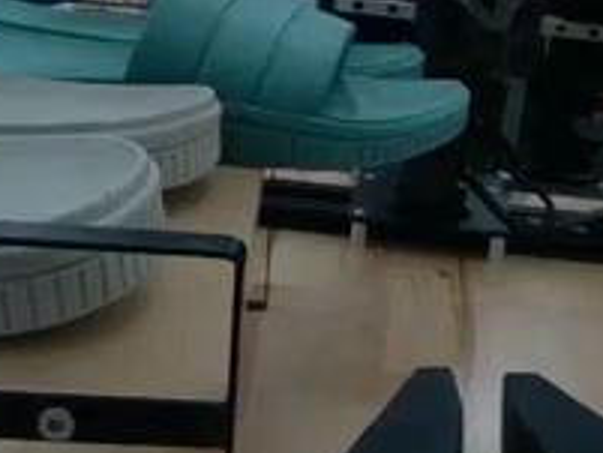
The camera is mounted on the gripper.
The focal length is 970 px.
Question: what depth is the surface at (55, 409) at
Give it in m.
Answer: about 0.182 m

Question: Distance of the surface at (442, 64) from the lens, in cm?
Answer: about 55.1 cm

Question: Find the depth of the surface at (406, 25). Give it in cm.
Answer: about 57.1 cm

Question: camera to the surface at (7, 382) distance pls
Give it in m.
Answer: about 0.184 m

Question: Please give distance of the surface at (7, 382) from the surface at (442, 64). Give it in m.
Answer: about 0.410 m

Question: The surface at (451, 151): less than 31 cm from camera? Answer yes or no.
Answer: no

